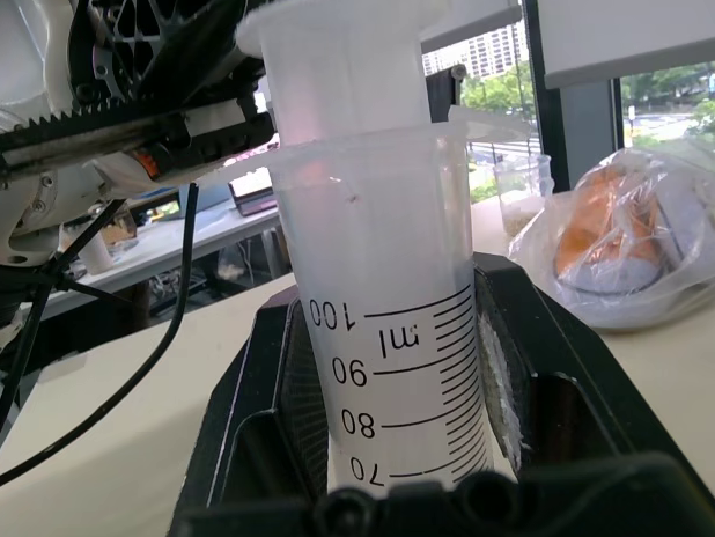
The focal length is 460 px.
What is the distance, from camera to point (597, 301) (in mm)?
317

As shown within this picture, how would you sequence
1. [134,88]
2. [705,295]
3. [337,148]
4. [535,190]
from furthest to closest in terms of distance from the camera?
[535,190]
[705,295]
[134,88]
[337,148]

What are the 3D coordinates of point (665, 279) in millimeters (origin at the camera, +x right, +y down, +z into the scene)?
(201, 7, 299)

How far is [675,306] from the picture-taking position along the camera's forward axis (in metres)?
0.313

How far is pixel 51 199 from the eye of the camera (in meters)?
0.189

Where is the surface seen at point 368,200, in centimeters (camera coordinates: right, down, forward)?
(0.2, -1.0, 7.0)

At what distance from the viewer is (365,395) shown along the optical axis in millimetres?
78

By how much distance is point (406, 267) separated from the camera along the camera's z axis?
7.2 cm

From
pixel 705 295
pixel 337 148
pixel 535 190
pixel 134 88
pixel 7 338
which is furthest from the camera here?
pixel 535 190

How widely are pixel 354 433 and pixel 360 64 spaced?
0.062m

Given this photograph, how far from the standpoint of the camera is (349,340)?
0.249ft

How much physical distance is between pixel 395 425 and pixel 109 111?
0.286ft

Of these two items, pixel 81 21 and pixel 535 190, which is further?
pixel 535 190

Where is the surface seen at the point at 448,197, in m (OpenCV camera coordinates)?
(0.015, -0.011, 0.074)

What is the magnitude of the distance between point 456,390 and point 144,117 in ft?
0.291

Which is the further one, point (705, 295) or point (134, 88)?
point (705, 295)

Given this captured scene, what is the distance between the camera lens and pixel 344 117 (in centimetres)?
7.2

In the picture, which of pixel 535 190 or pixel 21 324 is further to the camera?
pixel 535 190

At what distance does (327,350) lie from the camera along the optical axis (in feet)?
0.259

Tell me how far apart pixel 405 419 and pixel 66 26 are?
14.9 cm

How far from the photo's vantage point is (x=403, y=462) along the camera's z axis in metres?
0.082

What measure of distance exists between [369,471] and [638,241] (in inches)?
12.29
